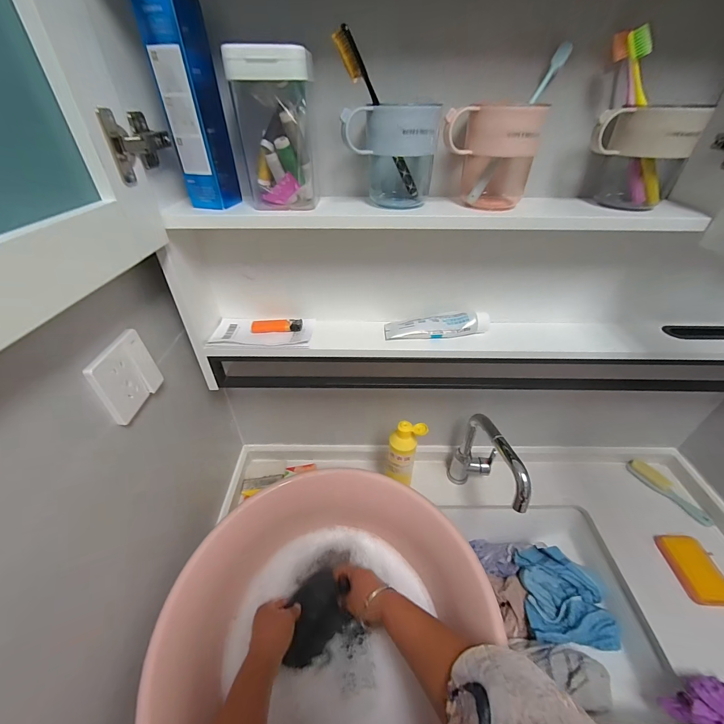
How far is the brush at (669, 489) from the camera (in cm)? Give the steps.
Opposite edges: (628, 461), (714, 524)
Actual span parallel to the image plane ~ 23.8 cm
Span in pixels = sqrt((714 - 628)**2 + (524 - 461)**2) = 107 px
Focal length ~ 330 px
Distance from the camera = focal length * actual span / span in pixels = 330 * 23.8 / 107 = 73.4 cm
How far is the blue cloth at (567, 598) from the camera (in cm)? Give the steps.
Opposite edges: (515, 549), (620, 649)
Actual span parallel to the image plane ~ 28.0 cm
Span in pixels = sqrt((620 - 515)**2 + (649 - 549)**2) = 145 px
Distance from the camera = focal length * actual span / span in pixels = 330 * 28.0 / 145 = 63.7 cm
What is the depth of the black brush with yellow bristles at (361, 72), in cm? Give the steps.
Opposite edges: (339, 27), (413, 199)
Actual span parallel to the image plane ~ 21.1 cm
Span in pixels = sqrt((413 - 339)**2 + (199 - 27)**2) = 187 px
Distance from the camera = focal length * actual span / span in pixels = 330 * 21.1 / 187 = 37.2 cm
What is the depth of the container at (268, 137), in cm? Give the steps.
Opposite edges: (266, 43), (270, 210)
Actual span parallel to the image plane ~ 19.2 cm
Span in pixels = sqrt((270 - 266)**2 + (210 - 43)**2) = 167 px
Distance from the camera = focal length * actual span / span in pixels = 330 * 19.2 / 167 = 37.9 cm
